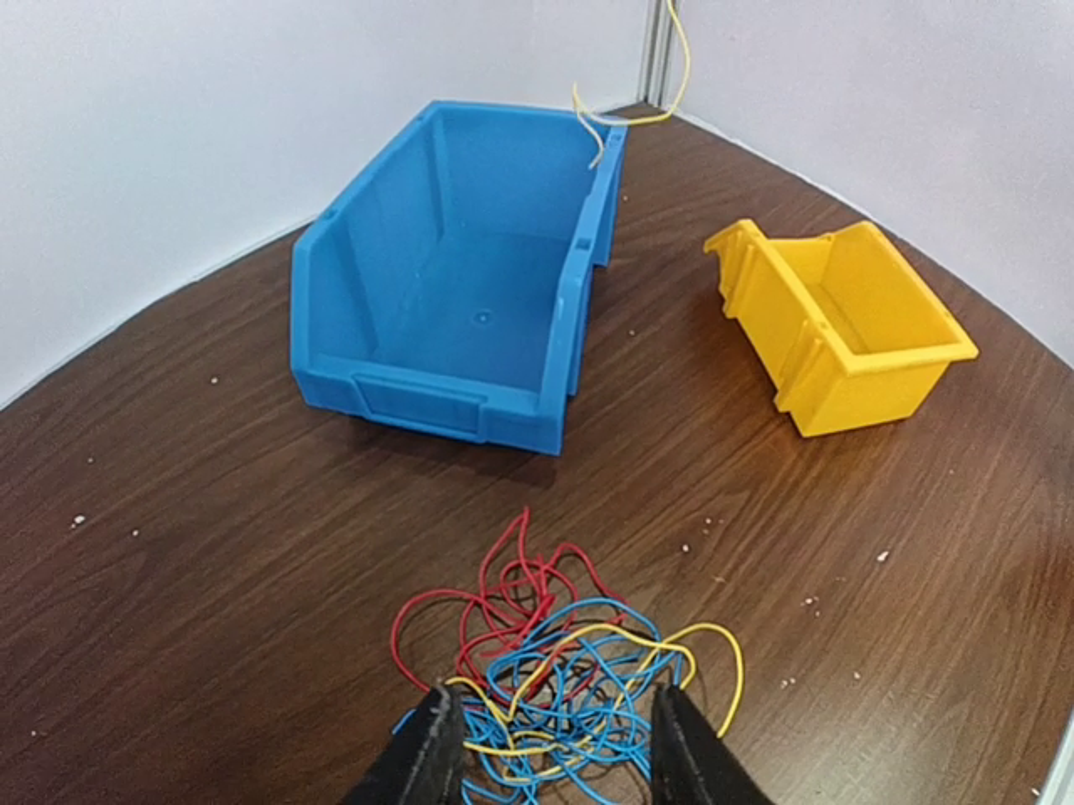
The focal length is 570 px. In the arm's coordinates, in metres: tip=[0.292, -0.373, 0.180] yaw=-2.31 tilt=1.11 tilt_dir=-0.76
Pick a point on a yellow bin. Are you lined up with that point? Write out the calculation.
Yellow bin: at (856, 369)
Where the gripper would land if lowered straight down: (539, 771)
Offset right in the picture ≈ 0.164 m
Offset up in the picture ≈ 0.176 m
Picture right, in the arm's axes = (cos(yaw), sin(yaw)) = (cos(-2.31), sin(-2.31)) = (-0.674, -0.739)
Picture up, in the arm's axes = (-sin(yaw), cos(yaw)) = (0.739, -0.674)
Move = offset right × picture right + offset up × picture up = 0.164 × (-0.674, -0.739) + 0.176 × (0.739, -0.674) = (0.020, -0.240) m
New position = tip + move = (0.292, -0.373) + (0.020, -0.240) = (0.312, -0.613) m
Length of the move = √(0.020² + (-0.240)²) = 0.241 m
Lined up (within 0.02 m)? 0.241 ≥ 0.02, so no
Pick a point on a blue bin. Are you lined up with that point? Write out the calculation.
Blue bin: at (442, 277)
Where the gripper would land if lowered straight down: (539, 771)
Offset right in the picture ≈ -0.081 m
Offset up in the picture ≈ 0.329 m
Picture right, in the arm's axes = (cos(yaw), sin(yaw)) = (cos(-2.31), sin(-2.31)) = (-0.674, -0.739)
Picture up, in the arm's axes = (-sin(yaw), cos(yaw)) = (0.739, -0.674)
Move = offset right × picture right + offset up × picture up = -0.081 × (-0.674, -0.739) + 0.329 × (0.739, -0.674) = (0.298, -0.162) m
New position = tip + move = (0.292, -0.373) + (0.298, -0.162) = (0.590, -0.535) m
Length of the move = √(0.298² + (-0.162)²) = 0.339 m
Lined up (within 0.02 m)? 0.339 ≥ 0.02, so no
